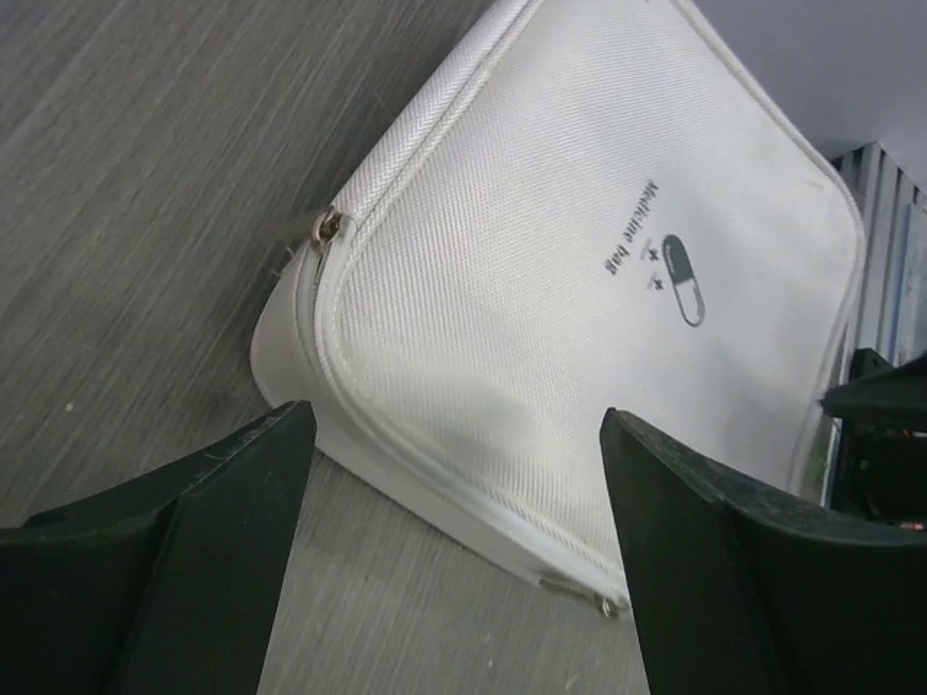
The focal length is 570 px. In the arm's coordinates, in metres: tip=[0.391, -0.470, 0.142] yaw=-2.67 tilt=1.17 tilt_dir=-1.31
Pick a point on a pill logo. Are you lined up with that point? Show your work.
Pill logo: pixel (690, 300)
Spot straight below the gripper: (423, 422)
Offset right in the image ≈ 0.121 m
Offset up in the image ≈ 0.059 m
Image right, in the arm's axes = (cos(yaw), sin(yaw)) = (cos(-2.67), sin(-2.67)) = (-0.891, -0.454)
Image up, in the arm's axes = (-sin(yaw), cos(yaw)) = (0.454, -0.891)
Move = offset right · image right + offset up · image up = 0.121 · (-0.891, -0.454) + 0.059 · (0.454, -0.891) = (-0.081, -0.108) m
Goal = tip + move = (0.391, -0.470) + (-0.081, -0.108) = (0.310, -0.578) m
Distance to move = √((-0.081)² + (-0.108)²) = 0.135 m
Lined up (within 0.02 m)? 0.135 ≥ 0.02, so no
